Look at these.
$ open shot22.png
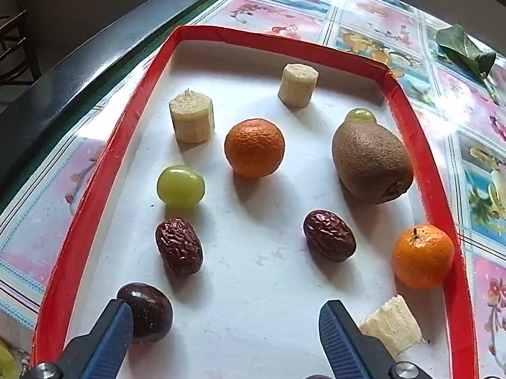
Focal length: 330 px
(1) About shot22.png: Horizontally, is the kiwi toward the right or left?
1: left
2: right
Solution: 2: right
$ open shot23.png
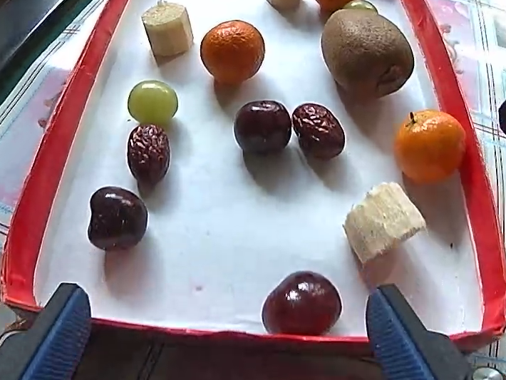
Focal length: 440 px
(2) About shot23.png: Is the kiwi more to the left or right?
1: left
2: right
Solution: 2: right
